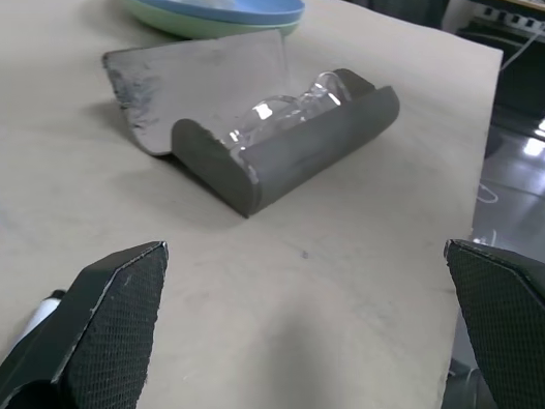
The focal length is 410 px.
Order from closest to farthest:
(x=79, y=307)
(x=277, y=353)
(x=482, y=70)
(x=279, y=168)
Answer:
(x=79, y=307) → (x=277, y=353) → (x=279, y=168) → (x=482, y=70)

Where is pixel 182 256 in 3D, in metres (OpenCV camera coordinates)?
(-0.035, 0.021, 0.161)

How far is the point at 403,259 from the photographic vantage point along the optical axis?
0.607 feet

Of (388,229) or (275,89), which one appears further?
(275,89)

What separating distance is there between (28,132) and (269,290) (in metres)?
0.150

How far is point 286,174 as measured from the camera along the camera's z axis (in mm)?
196

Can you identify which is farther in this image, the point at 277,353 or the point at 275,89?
the point at 275,89

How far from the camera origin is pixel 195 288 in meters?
0.149

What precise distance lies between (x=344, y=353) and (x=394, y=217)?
0.093m

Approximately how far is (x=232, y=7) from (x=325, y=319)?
0.317m

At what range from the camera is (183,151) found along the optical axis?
0.197m

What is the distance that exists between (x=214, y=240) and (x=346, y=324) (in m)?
0.064

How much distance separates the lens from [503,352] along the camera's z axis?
2.99 inches

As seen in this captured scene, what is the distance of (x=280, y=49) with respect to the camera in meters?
0.307

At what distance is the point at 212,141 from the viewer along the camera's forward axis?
18.1cm

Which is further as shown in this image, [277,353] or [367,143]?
[367,143]

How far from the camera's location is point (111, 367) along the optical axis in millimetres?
68

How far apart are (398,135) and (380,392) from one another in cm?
20.6

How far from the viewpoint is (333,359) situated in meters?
0.136

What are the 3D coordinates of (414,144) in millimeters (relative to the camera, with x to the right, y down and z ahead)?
(99, -42, 286)

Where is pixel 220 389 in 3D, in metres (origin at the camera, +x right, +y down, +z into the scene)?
(-0.015, 0.056, 0.120)

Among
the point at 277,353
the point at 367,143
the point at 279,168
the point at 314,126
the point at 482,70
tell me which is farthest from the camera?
the point at 482,70

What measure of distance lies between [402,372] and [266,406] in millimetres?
50
